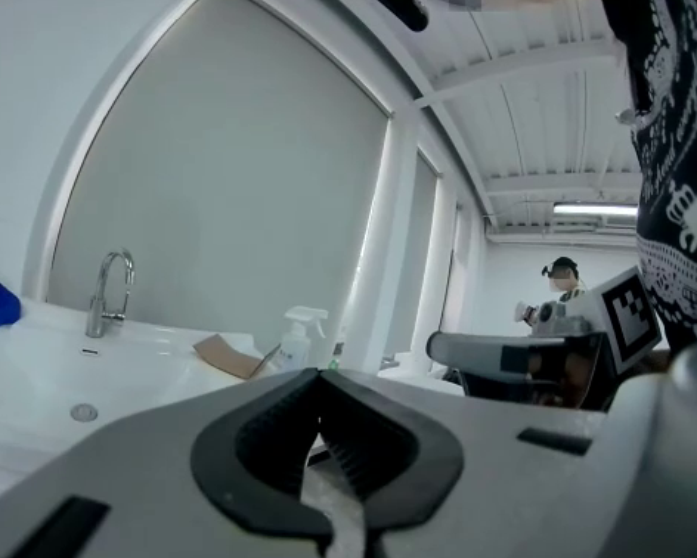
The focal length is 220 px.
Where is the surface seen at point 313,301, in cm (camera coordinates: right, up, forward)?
(-19.7, -13.3, 126.0)

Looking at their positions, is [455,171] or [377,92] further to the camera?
[455,171]

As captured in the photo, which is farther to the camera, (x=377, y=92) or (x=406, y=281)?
(x=406, y=281)

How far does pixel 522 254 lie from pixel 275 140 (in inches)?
159.58

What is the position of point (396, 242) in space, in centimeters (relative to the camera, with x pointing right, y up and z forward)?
(33.7, 25.0, 153.8)

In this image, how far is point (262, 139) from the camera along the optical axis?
2.881ft

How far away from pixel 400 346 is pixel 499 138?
246.0 cm

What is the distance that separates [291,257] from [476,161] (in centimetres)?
274.8

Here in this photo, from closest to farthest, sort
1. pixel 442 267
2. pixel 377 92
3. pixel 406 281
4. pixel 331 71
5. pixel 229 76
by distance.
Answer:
1. pixel 229 76
2. pixel 331 71
3. pixel 377 92
4. pixel 406 281
5. pixel 442 267

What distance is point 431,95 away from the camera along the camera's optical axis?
1459 millimetres

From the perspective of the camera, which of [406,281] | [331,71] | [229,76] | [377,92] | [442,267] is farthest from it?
[442,267]

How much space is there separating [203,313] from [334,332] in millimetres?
840

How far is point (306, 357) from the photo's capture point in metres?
0.448

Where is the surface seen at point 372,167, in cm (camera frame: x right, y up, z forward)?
(19.4, 81.2, 152.0)

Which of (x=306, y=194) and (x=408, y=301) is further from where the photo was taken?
(x=408, y=301)

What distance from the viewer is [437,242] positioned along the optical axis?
93.75 inches

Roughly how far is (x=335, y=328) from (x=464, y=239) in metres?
2.497

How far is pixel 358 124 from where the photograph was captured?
4.453 ft

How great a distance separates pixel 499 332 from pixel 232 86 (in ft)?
14.150

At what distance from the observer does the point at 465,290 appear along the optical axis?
9.689ft

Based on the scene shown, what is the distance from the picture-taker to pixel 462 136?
2.069m

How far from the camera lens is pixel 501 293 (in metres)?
3.394

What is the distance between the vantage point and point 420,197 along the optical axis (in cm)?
210.0
